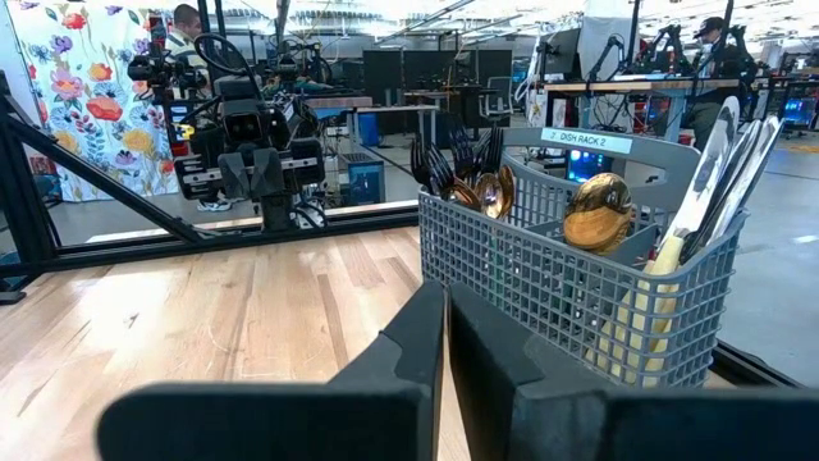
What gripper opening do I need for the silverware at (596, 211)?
Best guess: 0.042 metres.
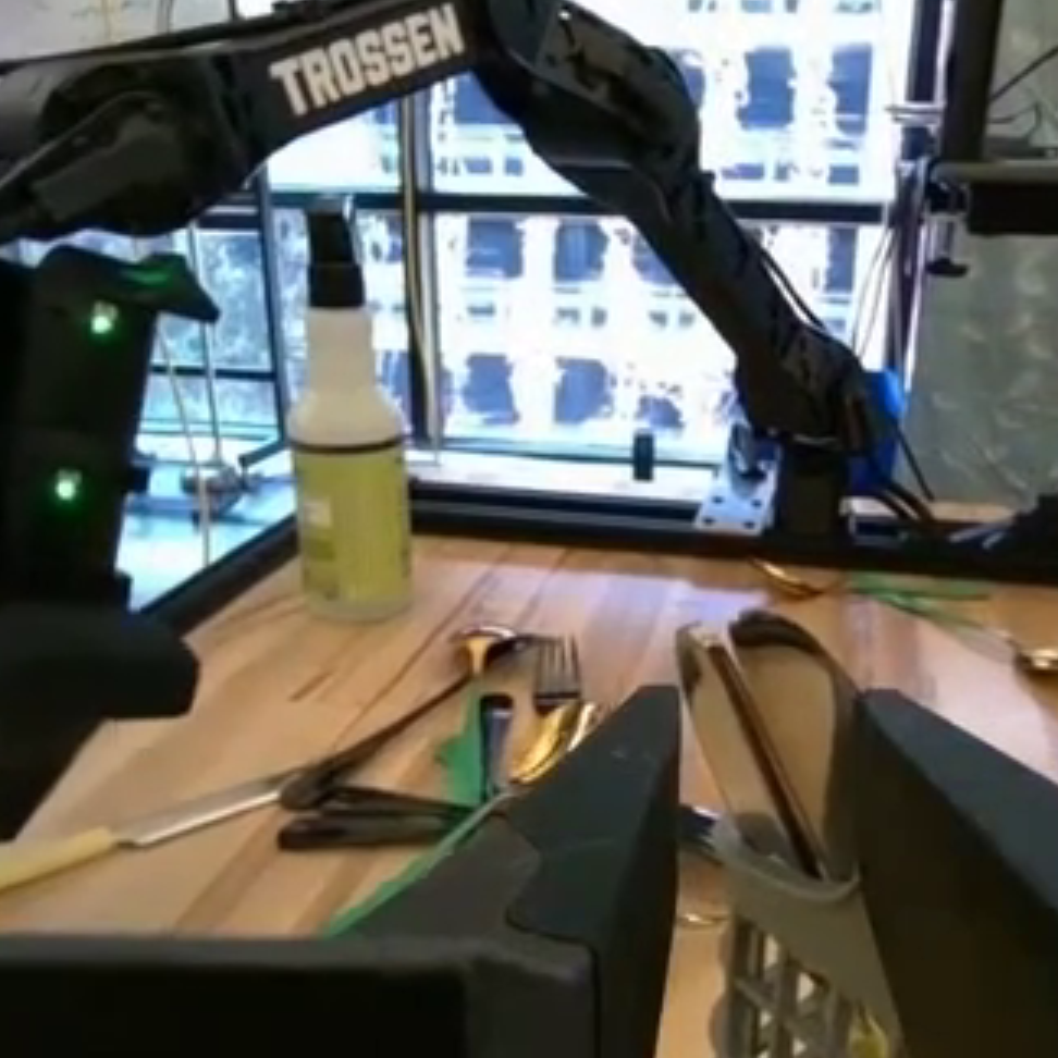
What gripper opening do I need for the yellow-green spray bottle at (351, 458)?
Best guess: 0.064 metres.
